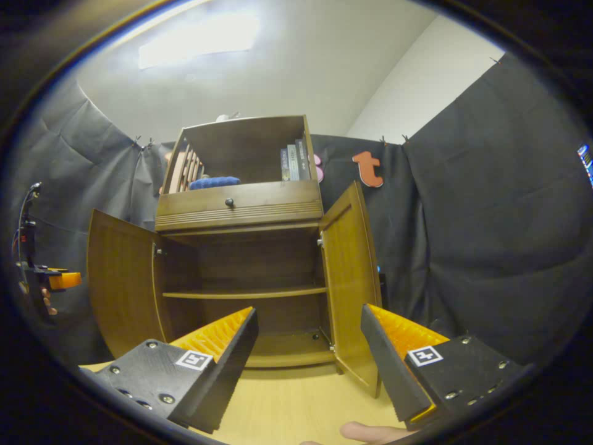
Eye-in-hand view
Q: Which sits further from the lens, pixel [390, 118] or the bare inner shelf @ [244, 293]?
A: pixel [390, 118]
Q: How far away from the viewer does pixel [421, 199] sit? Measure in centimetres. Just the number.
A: 104.5
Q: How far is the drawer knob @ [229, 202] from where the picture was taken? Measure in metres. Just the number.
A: 0.567
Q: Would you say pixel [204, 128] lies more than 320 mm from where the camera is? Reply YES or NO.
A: YES
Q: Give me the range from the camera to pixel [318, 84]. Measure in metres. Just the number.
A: 1.803
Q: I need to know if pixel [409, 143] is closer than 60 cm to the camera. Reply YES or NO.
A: NO
